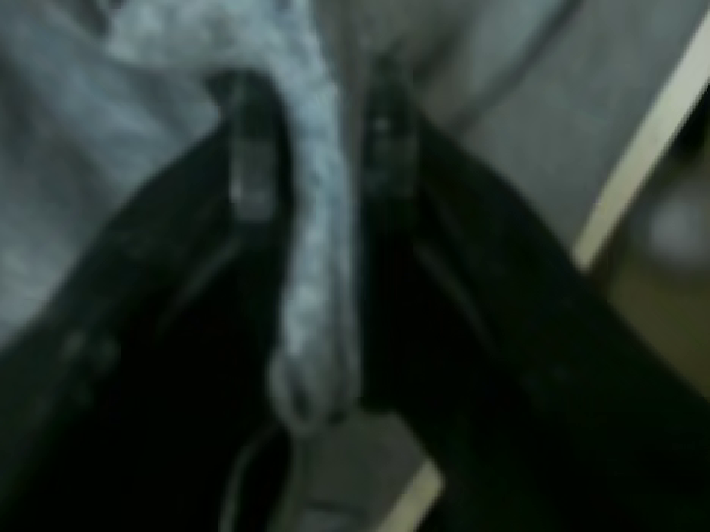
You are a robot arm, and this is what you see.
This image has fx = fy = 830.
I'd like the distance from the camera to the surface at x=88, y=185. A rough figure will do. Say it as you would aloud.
one hundred sixty-one millimetres
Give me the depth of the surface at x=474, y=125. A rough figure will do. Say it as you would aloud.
one hundred eighty-five millimetres
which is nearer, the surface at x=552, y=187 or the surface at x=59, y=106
the surface at x=59, y=106
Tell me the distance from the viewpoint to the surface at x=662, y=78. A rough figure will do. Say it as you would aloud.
two hundred millimetres
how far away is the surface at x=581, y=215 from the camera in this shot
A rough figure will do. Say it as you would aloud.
one hundred ninety-six millimetres
